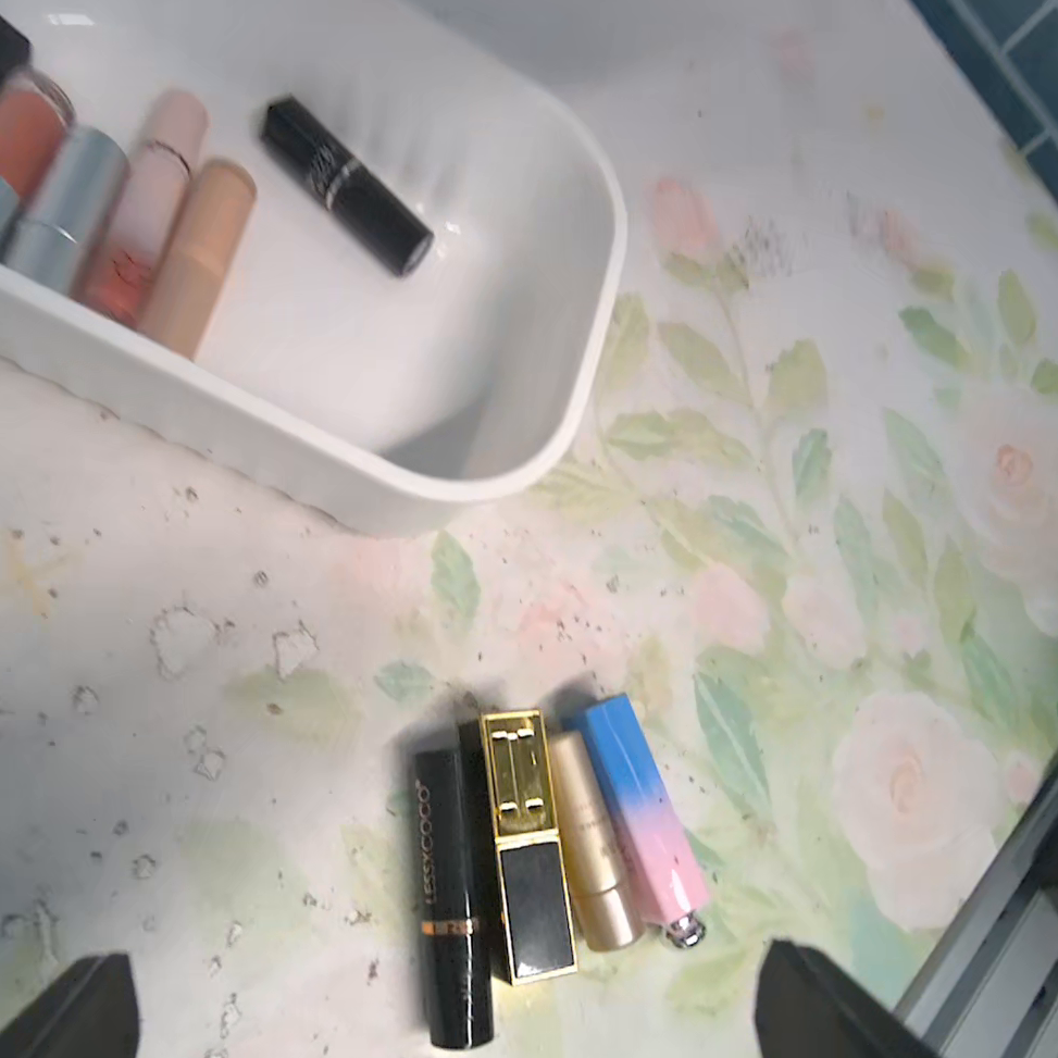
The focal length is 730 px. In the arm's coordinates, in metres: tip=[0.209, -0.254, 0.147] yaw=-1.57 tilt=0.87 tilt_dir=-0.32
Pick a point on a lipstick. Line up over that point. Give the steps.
Lipstick: pixel (667, 875)
Going straight down, the gripper lands at: (284, 889)
Offset right in the image: about 0.120 m
Offset up in the image: about 0.001 m
Image right, in the arm's axes = (cos(yaw), sin(yaw)) = (cos(-1.57), sin(-1.57)) = (0.001, -1.000)
Image up, in the arm's axes = (-sin(yaw), cos(yaw)) = (1.000, 0.001)
Move = offset right * image right + offset up * image up = 0.120 * (0.001, -1.000) + 0.001 * (1.000, 0.001) = (0.001, -0.120) m
New position = tip + move = (0.209, -0.254) + (0.001, -0.120) = (0.210, -0.374) m
Distance to move = sqrt(0.001^2 + (-0.120)^2) = 0.120 m
Already lined up (within 0.02 m)? 0.120 >= 0.02, so no
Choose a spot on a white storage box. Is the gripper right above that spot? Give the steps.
White storage box: pixel (391, 396)
Going straight down, the gripper lands at: (284, 889)
Offset right in the image: about 0.027 m
Offset up in the image: about 0.157 m
Image right, in the arm's axes = (cos(yaw), sin(yaw)) = (cos(-1.57), sin(-1.57)) = (0.001, -1.000)
Image up, in the arm's axes = (-sin(yaw), cos(yaw)) = (1.000, 0.001)
Move = offset right * image right + offset up * image up = 0.027 * (0.001, -1.000) + 0.157 * (1.000, 0.001) = (0.157, -0.027) m
New position = tip + move = (0.209, -0.254) + (0.157, -0.027) = (0.366, -0.281) m
Distance to move = sqrt(0.157^2 + (-0.027)^2) = 0.159 m
Lined up (within 0.02 m)? 0.159 >= 0.02, so no
